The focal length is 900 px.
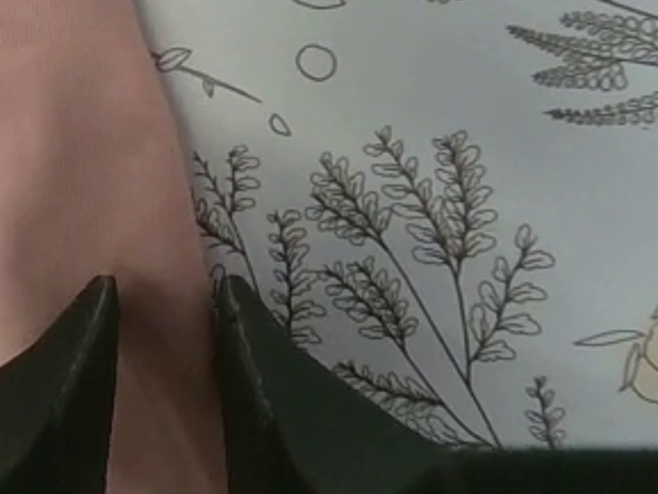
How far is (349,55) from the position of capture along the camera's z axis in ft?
0.47

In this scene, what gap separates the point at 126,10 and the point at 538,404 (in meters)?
0.09

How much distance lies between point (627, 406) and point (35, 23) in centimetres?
11.2

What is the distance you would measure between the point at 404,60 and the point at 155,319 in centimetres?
6.1

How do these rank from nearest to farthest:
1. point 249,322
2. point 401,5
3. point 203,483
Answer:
point 249,322 → point 401,5 → point 203,483

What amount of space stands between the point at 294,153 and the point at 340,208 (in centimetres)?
1.2

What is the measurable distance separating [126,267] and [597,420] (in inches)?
3.11

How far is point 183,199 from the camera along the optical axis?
14.9cm

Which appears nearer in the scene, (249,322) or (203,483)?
(249,322)

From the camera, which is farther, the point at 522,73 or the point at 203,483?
the point at 203,483

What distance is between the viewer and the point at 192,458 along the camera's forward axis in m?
0.16

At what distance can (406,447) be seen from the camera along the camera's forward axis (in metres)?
0.08

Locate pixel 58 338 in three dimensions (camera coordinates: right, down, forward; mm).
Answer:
(-34, 12, 110)

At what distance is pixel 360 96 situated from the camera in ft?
0.47

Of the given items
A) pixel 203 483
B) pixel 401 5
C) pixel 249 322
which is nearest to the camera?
pixel 249 322

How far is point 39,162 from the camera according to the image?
0.478ft

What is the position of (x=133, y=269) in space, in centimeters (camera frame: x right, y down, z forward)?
(-3.4, 0.4, 15.3)

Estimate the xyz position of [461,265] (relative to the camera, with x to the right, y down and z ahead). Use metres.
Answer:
(0.020, 0.003, 0.147)

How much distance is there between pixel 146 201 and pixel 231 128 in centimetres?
1.9

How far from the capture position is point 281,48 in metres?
0.14

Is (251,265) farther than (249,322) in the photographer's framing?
Yes

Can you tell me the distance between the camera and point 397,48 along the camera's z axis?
0.14 m

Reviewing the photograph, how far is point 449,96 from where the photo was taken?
143 mm
